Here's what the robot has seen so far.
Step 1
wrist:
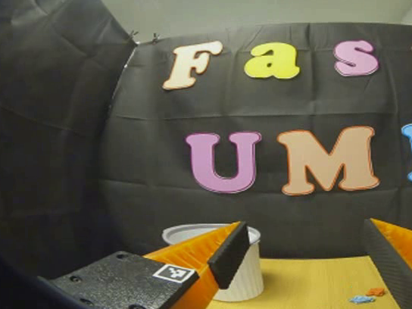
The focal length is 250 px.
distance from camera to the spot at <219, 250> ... 4.6 in
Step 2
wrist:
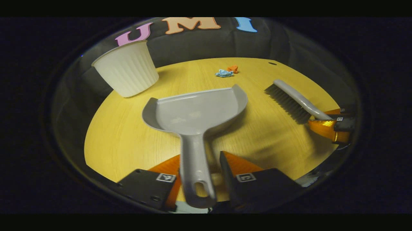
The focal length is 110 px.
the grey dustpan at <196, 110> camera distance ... 8.2 in
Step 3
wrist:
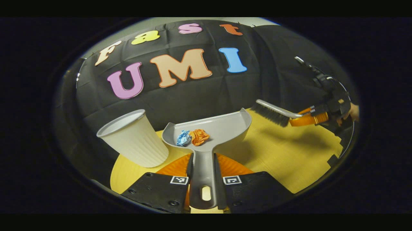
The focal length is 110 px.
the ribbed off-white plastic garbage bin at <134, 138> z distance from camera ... 10.1 in
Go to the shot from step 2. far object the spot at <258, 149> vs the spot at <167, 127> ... the spot at <167, 127>
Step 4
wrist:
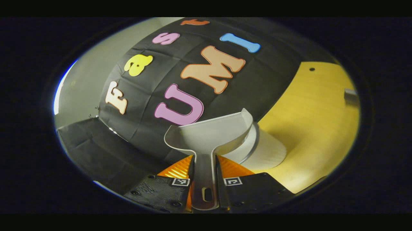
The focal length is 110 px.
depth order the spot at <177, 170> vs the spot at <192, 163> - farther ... the spot at <192, 163>
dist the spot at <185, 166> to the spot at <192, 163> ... 0.6 in
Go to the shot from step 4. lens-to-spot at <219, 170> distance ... 3.5 in
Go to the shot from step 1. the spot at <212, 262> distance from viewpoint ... 4.1 in
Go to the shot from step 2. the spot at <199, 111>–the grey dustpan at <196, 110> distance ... 0.3 in
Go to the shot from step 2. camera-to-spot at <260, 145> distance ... 5.6 in
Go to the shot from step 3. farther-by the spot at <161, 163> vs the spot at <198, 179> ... 10.8 in
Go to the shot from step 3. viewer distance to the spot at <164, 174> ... 3.1 in
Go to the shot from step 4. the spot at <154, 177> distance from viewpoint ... 2.6 in
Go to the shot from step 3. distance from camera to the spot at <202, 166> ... 4.5 in
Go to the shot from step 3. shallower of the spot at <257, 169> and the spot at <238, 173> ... the spot at <238, 173>
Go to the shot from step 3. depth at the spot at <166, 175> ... 2.8 in
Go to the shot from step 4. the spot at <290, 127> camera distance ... 14.5 in
